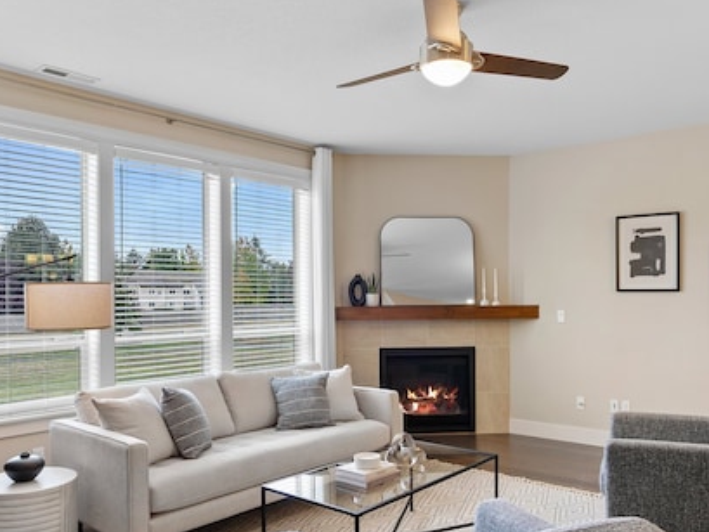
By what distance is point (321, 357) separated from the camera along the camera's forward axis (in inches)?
217

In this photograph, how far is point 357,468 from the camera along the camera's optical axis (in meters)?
3.05

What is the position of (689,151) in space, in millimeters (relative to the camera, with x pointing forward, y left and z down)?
(5144, -2759, -936)

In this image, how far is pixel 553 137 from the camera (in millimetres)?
5479

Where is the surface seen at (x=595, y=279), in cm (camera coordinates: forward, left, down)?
(561, -219, 13)

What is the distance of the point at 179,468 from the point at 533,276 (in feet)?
13.1

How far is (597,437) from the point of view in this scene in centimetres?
547

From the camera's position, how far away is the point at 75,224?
13.6 feet

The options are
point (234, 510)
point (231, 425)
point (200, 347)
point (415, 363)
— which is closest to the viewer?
point (234, 510)

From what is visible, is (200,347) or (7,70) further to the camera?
(200,347)

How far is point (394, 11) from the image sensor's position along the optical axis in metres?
3.03

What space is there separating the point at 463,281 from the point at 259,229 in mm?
2080

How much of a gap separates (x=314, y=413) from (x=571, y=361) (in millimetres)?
2743

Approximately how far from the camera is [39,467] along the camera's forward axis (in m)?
2.92

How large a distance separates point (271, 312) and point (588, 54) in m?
3.21

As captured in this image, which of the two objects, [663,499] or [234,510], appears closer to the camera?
[663,499]

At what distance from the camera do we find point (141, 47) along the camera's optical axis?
3451 mm

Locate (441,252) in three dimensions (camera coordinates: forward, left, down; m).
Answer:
(6.03, -0.85, -0.13)

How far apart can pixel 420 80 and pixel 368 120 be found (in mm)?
942

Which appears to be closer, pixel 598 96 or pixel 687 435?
pixel 687 435

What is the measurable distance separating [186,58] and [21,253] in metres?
1.61

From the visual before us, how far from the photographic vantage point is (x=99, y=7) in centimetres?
297

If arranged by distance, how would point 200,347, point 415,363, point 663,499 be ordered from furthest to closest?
point 415,363, point 200,347, point 663,499
